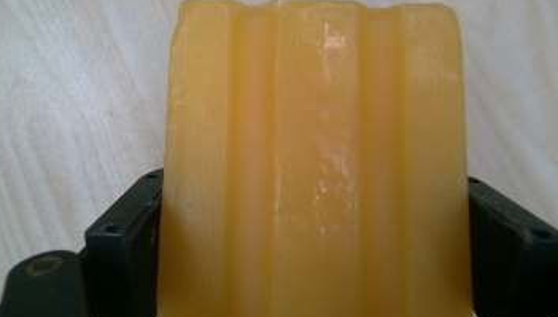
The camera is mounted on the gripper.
What's the difference between how far the spot at pixel (547,195) is and how far the spot at pixel (460,155) is from the camera? A rough figure will do.
Answer:
0.05 meters
What is the direct line distance between the spot at pixel (487,15) and the spot at pixel (547,195)? A rough figure will do.
Answer:
0.07 meters
Find the depth of the spot at pixel (422,158). A rough figure will do.
Answer:
0.08 meters
Can you tell how far the spot at pixel (383,215) is from the camera? A rough figure will do.
Answer:
0.08 meters
Am I right that the spot at pixel (263,168) is closer to the camera than the spot at pixel (487,15), or not?
Answer:
Yep
What's the distance to the spot at pixel (81,133) from the camera position? A rough figure will do.
Answer:
0.12 meters
Give an estimate of the distance between the spot at pixel (460,155) and the spot at pixel (422,158). A rough figure will do.
Answer:
0.01 meters
